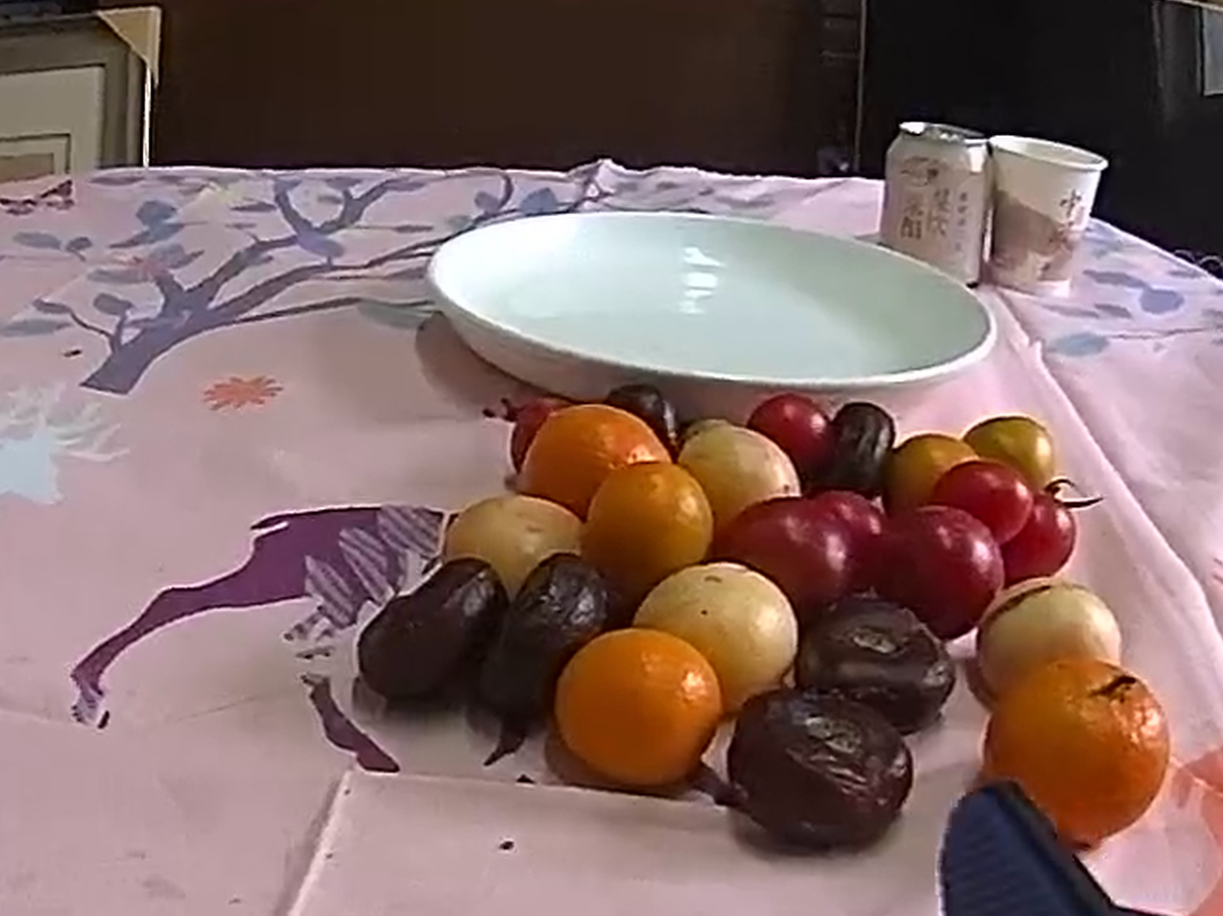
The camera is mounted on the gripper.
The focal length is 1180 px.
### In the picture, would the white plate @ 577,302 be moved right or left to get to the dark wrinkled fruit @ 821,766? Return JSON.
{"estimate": "right"}

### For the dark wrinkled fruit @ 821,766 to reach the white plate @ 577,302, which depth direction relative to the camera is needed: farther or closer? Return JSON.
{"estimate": "farther"}

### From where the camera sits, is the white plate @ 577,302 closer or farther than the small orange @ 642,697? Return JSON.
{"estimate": "farther"}

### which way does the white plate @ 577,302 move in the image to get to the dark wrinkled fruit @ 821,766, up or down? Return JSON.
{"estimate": "down"}

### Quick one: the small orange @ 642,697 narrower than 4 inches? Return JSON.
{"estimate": true}

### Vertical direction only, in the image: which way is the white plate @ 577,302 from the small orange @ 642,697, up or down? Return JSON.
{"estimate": "up"}

